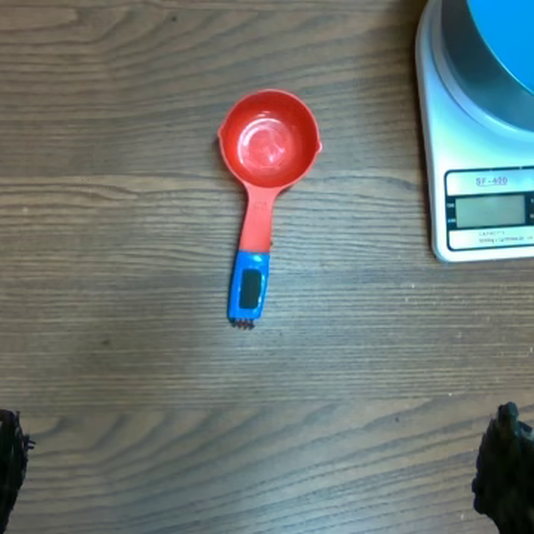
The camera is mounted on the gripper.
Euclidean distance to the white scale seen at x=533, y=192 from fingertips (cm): 32
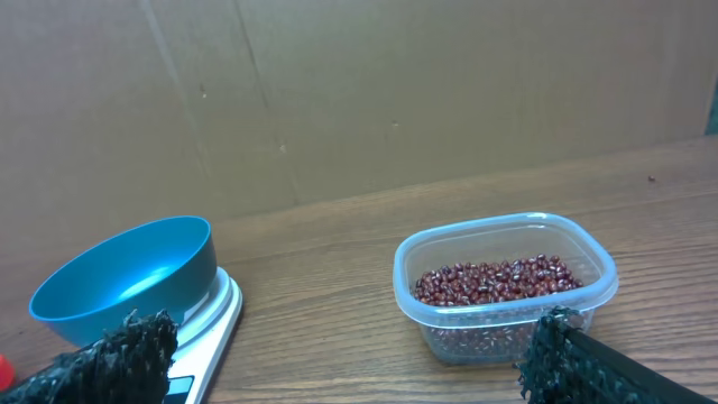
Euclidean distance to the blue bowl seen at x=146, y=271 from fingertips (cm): 42
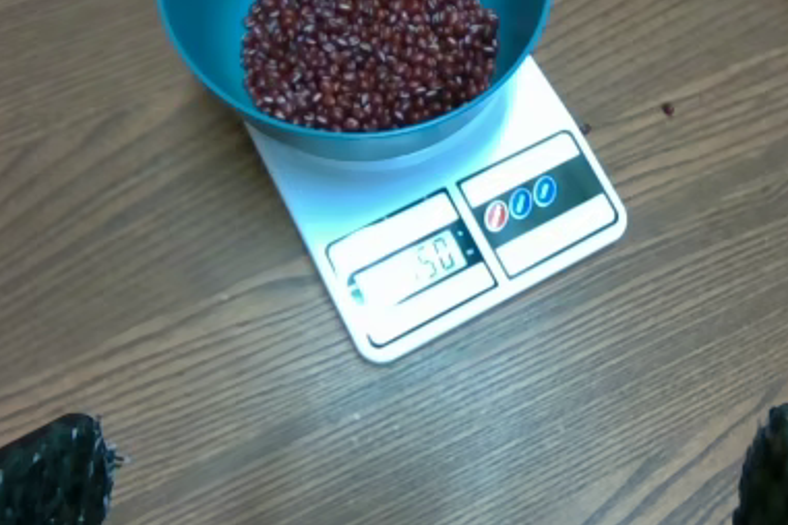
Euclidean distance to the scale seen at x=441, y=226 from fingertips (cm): 24
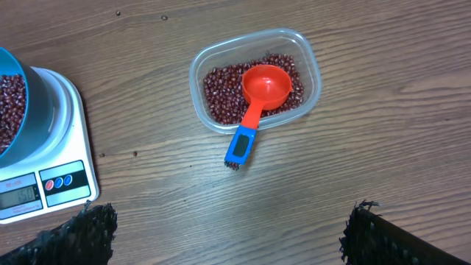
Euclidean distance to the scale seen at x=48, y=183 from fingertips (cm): 37
